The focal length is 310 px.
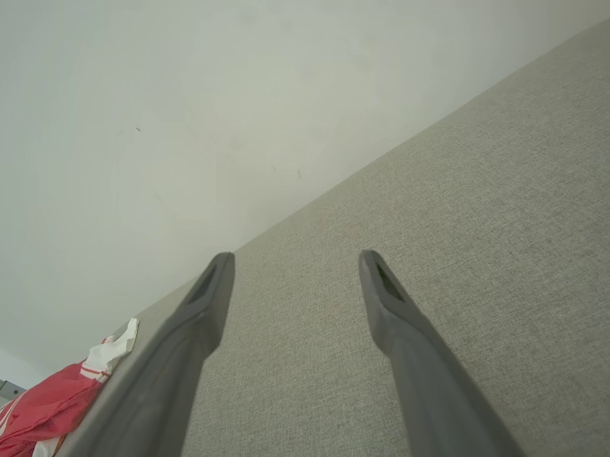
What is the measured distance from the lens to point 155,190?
2.104 ft

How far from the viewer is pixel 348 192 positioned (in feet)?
1.323

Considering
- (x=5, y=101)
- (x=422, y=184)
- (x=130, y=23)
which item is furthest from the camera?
(x=5, y=101)

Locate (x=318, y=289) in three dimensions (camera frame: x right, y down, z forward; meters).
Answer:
(0.012, 0.057, 0.284)

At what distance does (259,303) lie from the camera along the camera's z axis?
331 millimetres

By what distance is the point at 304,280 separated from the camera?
308 millimetres

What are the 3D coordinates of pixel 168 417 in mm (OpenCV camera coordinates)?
(-28, 39, 61)

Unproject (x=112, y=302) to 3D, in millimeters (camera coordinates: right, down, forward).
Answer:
(-507, 195, 805)

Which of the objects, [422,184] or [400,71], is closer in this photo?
[422,184]

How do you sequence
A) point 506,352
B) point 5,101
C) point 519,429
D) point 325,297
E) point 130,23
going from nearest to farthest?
point 519,429
point 506,352
point 325,297
point 130,23
point 5,101

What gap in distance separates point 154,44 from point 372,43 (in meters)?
0.347

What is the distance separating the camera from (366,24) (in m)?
0.486

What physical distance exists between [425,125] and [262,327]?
452mm

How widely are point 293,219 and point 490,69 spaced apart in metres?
0.399

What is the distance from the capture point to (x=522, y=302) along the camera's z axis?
167 millimetres

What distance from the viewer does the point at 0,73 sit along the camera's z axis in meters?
0.553

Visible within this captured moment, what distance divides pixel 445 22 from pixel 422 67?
0.065 m

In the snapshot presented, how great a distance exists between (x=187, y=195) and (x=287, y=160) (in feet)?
0.723

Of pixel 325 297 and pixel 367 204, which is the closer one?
pixel 325 297

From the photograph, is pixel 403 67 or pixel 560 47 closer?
pixel 560 47

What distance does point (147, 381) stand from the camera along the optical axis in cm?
6.3

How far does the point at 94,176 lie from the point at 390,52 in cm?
59.8

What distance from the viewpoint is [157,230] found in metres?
0.689
